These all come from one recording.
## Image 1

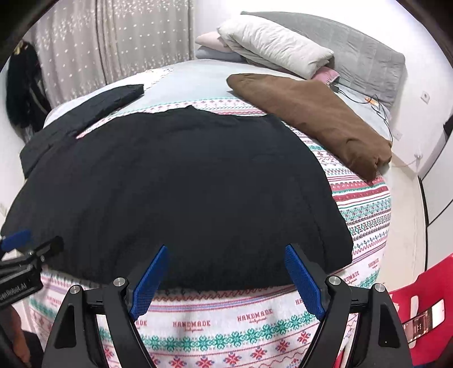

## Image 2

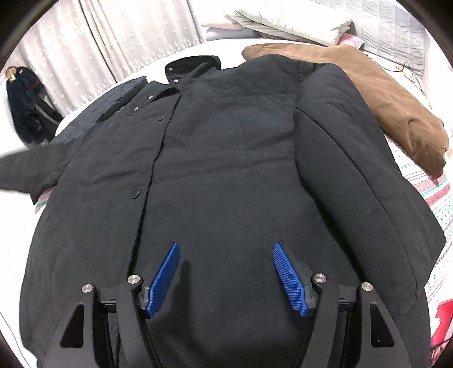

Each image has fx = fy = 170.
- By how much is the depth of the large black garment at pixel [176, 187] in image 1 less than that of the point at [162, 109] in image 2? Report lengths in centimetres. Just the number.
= 9.1
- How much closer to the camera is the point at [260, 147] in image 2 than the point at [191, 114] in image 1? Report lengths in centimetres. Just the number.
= 11.6
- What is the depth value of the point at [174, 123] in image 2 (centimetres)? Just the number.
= 27.3
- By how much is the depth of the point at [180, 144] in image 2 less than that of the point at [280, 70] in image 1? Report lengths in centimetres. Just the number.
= 79.4
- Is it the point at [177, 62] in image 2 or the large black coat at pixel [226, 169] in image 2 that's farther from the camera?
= point at [177, 62] in image 2
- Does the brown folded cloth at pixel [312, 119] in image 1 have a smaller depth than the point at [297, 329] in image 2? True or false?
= False.
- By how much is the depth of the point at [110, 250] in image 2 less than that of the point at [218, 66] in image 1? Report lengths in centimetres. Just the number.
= 86.0
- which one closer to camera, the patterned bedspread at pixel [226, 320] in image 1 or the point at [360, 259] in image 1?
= patterned bedspread at pixel [226, 320] in image 1
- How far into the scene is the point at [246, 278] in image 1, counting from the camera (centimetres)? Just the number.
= 16.9
